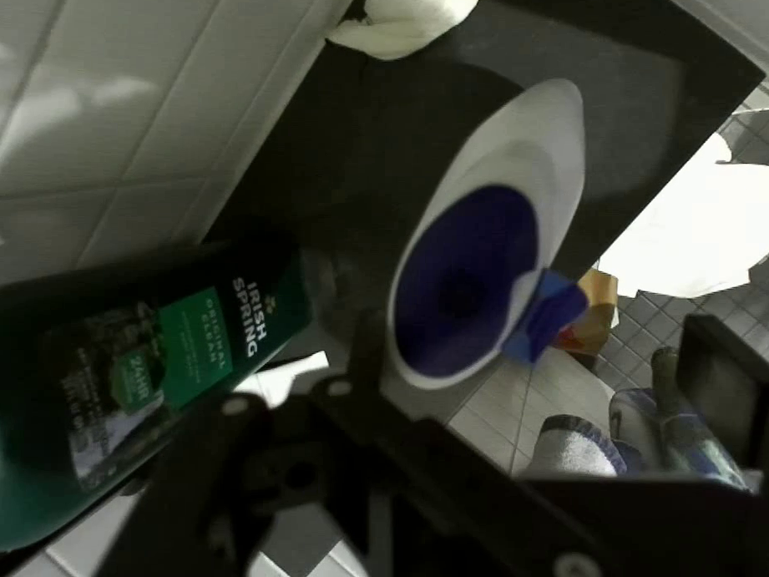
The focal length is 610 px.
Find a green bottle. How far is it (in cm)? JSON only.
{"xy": [90, 392], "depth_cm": 22.2}
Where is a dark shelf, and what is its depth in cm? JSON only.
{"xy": [634, 117], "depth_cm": 33.0}
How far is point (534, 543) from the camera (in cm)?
7.2
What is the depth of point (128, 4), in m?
0.229
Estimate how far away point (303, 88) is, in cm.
37.5
